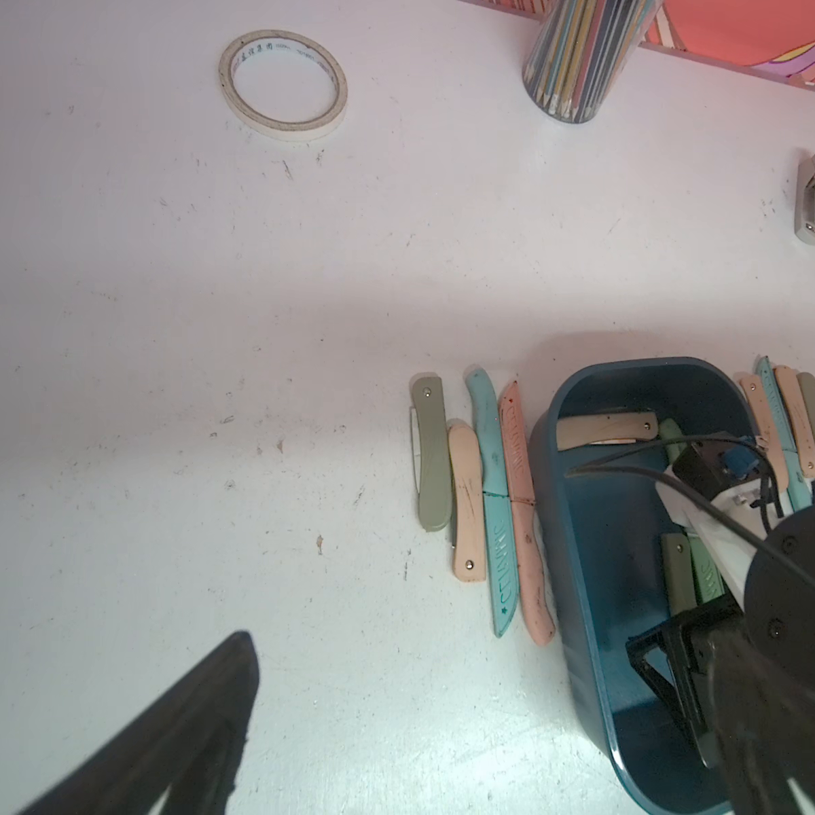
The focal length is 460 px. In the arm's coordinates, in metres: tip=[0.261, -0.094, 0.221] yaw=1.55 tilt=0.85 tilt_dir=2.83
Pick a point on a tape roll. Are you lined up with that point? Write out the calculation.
Tape roll: at (265, 41)
Going straight down, the gripper lands at: (373, 600)
Offset right in the image ≈ -0.113 m
Offset up in the image ≈ 0.383 m
Image right, in the arm's axes = (cos(yaw), sin(yaw)) = (cos(1.55), sin(1.55)) = (0.021, 1.000)
Image up, in the arm's axes = (-sin(yaw), cos(yaw)) = (-1.000, 0.021)
Move = offset right · image right + offset up · image up = -0.113 · (0.021, 1.000) + 0.383 · (-1.000, 0.021) = (-0.385, -0.105) m
New position = tip + move = (0.261, -0.094) + (-0.385, -0.105) = (-0.124, -0.199) m
Length of the move = √((-0.385)² + (-0.105)²) = 0.399 m
Lined up (within 0.02 m)? 0.399 ≥ 0.02, so no
